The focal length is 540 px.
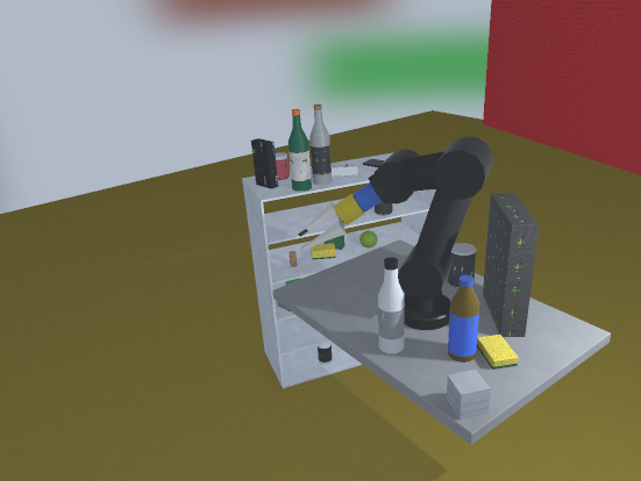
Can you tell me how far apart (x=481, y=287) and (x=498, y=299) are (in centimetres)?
20.5

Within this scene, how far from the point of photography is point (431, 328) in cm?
132.3

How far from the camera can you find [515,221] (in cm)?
117.9

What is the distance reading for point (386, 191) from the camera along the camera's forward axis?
4.449 feet

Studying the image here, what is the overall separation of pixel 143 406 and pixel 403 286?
1.531 m

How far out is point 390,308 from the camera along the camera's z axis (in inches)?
47.31

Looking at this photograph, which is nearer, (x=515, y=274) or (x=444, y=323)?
(x=515, y=274)

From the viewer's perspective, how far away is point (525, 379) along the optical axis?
3.754ft

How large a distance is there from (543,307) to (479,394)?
1.520 feet

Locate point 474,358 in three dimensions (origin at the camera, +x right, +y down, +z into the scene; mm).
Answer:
(349, 268, 1217)

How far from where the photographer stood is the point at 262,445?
208.5 cm

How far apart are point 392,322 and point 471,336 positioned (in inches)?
6.92

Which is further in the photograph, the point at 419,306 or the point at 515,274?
the point at 419,306

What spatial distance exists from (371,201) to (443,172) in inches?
10.68

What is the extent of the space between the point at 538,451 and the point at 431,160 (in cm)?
133.3

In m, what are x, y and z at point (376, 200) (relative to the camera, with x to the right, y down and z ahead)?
(0.144, -0.103, 1.385)

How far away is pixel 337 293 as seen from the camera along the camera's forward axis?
1519 mm

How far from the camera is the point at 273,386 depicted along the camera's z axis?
2.396 m

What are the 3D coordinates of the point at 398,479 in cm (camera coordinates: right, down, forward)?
(27.7, 84.9, 189.9)

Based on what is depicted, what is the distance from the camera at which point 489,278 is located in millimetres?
1384
